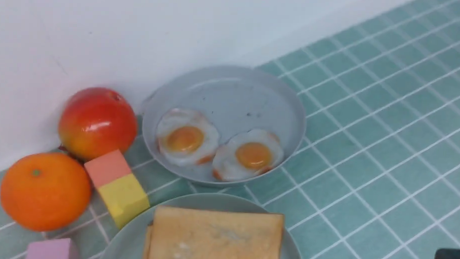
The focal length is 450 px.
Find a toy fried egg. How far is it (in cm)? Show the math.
Location: (248, 156)
Opposite edges: (212, 165), (280, 144)
Apparent span = sqrt((280 - 212)^2 + (165 - 144)^2) = 71 px
True span: about 8.2 cm
Depth = focal length * true span / apparent span = 450 * 8.2 / 71 = 52.0 cm
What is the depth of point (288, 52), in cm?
66.2
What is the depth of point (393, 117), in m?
0.582
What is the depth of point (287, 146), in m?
0.525
